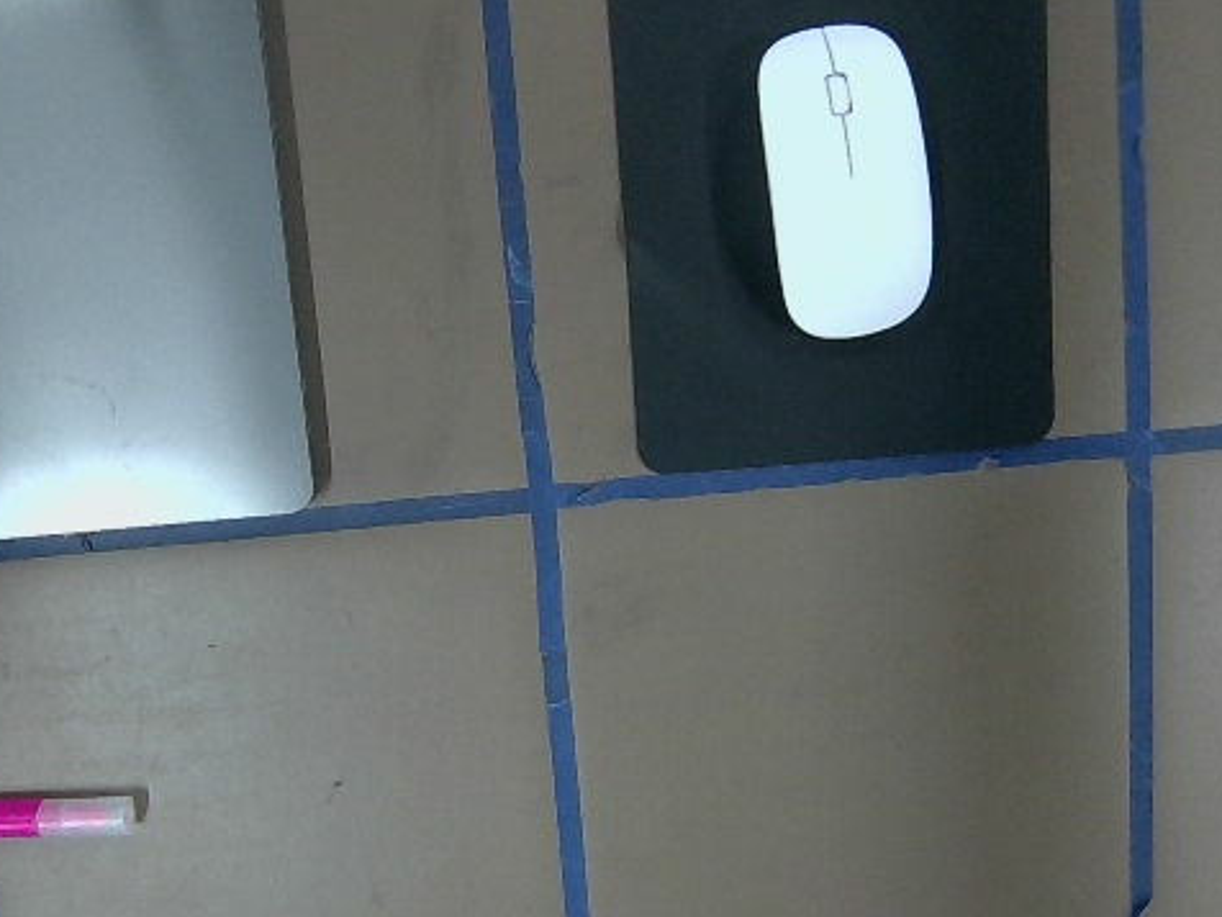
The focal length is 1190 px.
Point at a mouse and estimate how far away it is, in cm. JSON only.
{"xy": [845, 183], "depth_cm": 43.6}
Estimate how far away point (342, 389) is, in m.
0.47
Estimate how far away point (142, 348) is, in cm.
45.7
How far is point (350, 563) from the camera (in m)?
0.48
